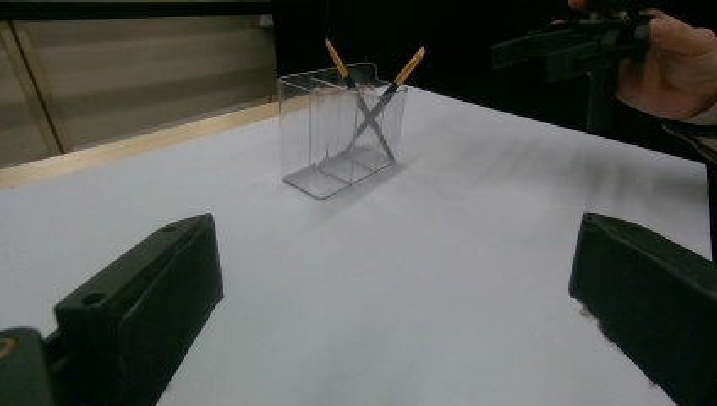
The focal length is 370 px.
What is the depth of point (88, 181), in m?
0.337
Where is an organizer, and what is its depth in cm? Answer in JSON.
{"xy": [339, 120], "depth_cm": 31.3}
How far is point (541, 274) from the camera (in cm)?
28.0
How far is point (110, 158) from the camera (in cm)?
42.6
